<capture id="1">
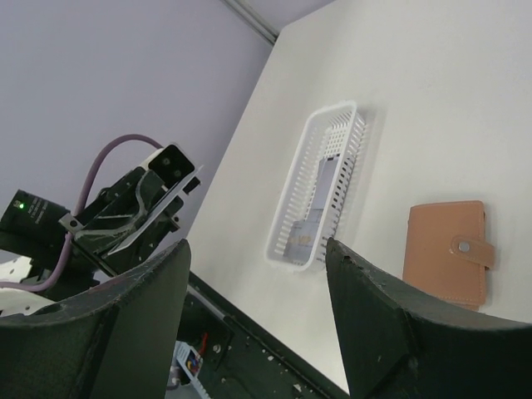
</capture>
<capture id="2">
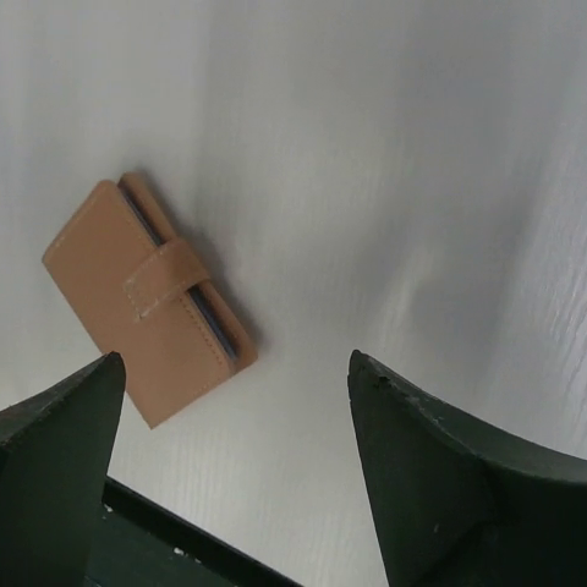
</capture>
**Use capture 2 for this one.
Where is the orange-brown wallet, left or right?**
left

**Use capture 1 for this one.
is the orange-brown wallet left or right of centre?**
right

